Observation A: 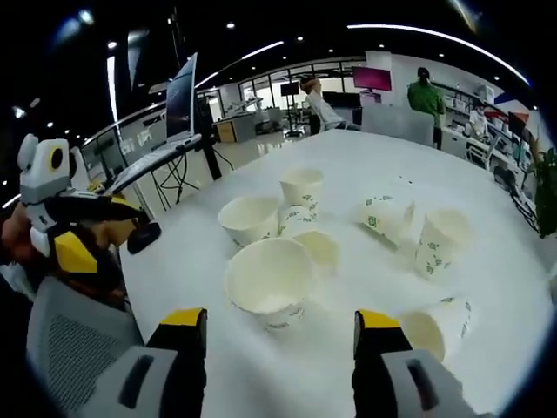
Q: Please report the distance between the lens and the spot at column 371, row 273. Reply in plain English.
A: The spot at column 371, row 273 lies at roughly 210mm from the camera.
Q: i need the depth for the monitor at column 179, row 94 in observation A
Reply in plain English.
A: Along the camera's viewing axis, the monitor at column 179, row 94 in observation A is 376mm out.
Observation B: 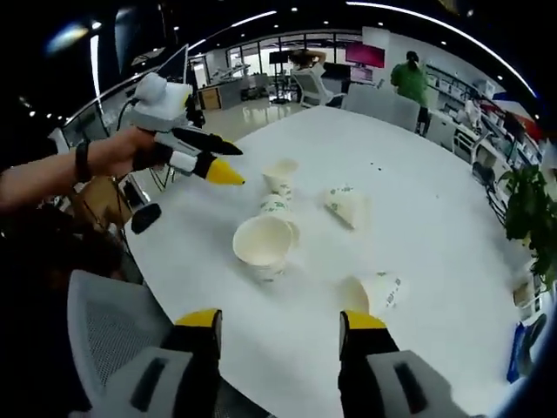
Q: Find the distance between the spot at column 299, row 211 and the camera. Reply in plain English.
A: Measured from the camera, the spot at column 299, row 211 is 372mm away.
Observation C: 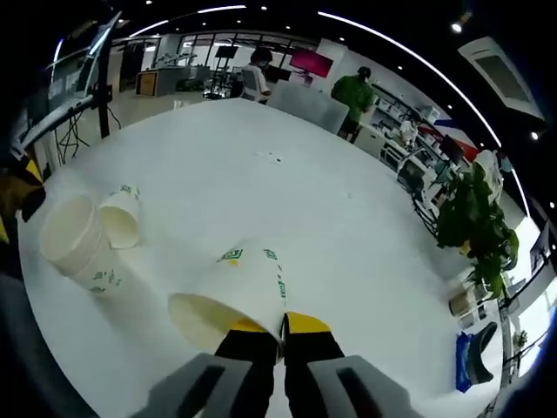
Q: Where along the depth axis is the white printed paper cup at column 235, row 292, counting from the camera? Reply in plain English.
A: The white printed paper cup at column 235, row 292 appears at a camera distance of 84mm.
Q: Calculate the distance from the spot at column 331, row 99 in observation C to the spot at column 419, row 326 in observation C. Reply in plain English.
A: The vector from the spot at column 331, row 99 in observation C to the spot at column 419, row 326 in observation C has a length of 1029mm.
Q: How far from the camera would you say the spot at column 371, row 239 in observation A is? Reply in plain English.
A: From the lens, the spot at column 371, row 239 in observation A is about 255mm away.
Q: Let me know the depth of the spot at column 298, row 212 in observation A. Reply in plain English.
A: The camera sees the spot at column 298, row 212 in observation A at a depth of 236mm.
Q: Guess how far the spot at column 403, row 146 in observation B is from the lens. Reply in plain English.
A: The z-distance from the camera to the spot at column 403, row 146 in observation B is 576mm.
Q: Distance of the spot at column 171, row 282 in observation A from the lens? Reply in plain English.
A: The distance from the camera to the spot at column 171, row 282 in observation A is 239mm.
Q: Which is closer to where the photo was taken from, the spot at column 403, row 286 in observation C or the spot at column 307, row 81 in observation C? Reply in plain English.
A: The nearer to the camera, of the spot at column 403, row 286 in observation C and the spot at column 307, row 81 in observation C, is the spot at column 403, row 286 in observation C.
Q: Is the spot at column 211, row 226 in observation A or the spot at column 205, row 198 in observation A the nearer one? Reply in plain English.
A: Between the spot at column 211, row 226 in observation A and the spot at column 205, row 198 in observation A, the one more in the foreground is the spot at column 211, row 226 in observation A.
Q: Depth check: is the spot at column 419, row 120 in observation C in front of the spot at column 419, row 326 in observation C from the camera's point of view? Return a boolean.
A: false
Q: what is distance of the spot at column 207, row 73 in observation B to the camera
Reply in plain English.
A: The photo places the spot at column 207, row 73 in observation B at a depth of 3815mm.
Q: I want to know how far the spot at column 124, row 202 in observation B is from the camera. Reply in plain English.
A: The z-distance from the camera to the spot at column 124, row 202 in observation B is 1462mm.
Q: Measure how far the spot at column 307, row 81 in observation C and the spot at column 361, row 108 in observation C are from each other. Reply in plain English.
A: A straight line from the spot at column 307, row 81 in observation C to the spot at column 361, row 108 in observation C would be 983mm long.
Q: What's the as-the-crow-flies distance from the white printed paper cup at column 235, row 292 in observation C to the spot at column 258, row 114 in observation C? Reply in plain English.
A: As the crow flies, the white printed paper cup at column 235, row 292 in observation C to the spot at column 258, row 114 in observation C is 810mm.
